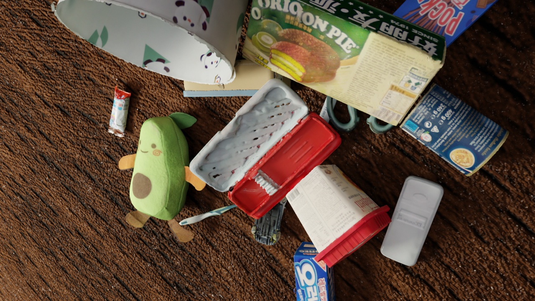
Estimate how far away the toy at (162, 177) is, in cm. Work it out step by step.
Edges: (163, 116), (182, 241)
Real span ≈ 23.8 cm
Apparent span = √((182 - 163)² + (241 - 116)²) = 126 px
Focal length ≈ 380 px
Depth = focal length · real span / apparent span = 380 · 23.8 / 126 = 71.8 cm
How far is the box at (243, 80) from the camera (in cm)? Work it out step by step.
Edges: (183, 83), (290, 81)
Real span ≈ 17.5 cm
Apparent span = √((290 - 183)² + (83 - 81)²) = 107 px
Depth = focal length · real span / apparent span = 380 · 17.5 / 107 = 62.1 cm
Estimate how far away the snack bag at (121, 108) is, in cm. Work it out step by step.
Edges: (123, 90), (115, 135)
Real span ≈ 9.1 cm
Apparent span = √((123 - 115)² + (135 - 90)²) = 46 px
Depth = focal length · real span / apparent span = 380 · 9.1 / 46 = 75.2 cm
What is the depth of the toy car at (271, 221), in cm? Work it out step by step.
Edges: (284, 198), (275, 243)
Real span ≈ 8.0 cm
Apparent span = √((284 - 275)² + (243 - 198)²) = 46 px
Depth = focal length · real span / apparent span = 380 · 8.0 / 46 = 66.1 cm
